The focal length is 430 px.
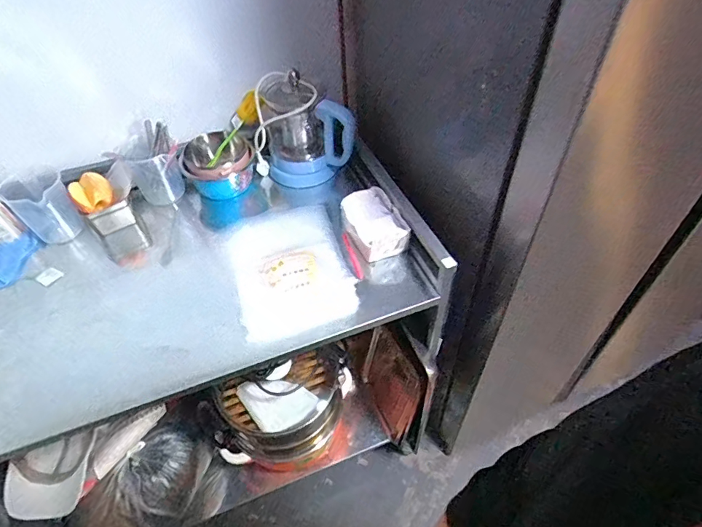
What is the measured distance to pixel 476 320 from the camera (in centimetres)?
121.5

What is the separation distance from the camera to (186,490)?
43.27 inches

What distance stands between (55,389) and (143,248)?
418 mm

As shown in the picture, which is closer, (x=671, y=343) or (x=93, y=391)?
(x=93, y=391)

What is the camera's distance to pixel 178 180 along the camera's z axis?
1.034 m

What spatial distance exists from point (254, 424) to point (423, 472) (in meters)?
0.649

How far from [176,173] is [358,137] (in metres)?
0.446

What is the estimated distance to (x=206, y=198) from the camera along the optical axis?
3.549 ft

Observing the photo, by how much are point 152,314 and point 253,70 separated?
2.189 feet

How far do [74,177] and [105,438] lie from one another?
0.650m

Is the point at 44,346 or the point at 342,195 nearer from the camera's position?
the point at 44,346

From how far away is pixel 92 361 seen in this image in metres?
0.769

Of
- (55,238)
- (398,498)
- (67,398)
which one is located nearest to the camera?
(67,398)

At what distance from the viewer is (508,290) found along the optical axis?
1.146 metres

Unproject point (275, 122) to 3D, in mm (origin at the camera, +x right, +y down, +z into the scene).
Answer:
(-172, -321, 972)

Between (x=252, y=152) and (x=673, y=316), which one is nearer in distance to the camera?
(x=252, y=152)

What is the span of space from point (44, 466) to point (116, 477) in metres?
0.159

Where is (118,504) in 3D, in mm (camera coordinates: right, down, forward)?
(-562, 581, 1029)

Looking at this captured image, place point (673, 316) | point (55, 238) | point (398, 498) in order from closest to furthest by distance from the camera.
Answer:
1. point (55, 238)
2. point (398, 498)
3. point (673, 316)

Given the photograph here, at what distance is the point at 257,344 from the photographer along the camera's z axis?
76.3 centimetres

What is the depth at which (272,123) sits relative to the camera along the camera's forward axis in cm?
97.3

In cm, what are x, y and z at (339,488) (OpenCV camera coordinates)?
(-3.6, 71.8, 135.8)

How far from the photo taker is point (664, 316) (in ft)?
5.116
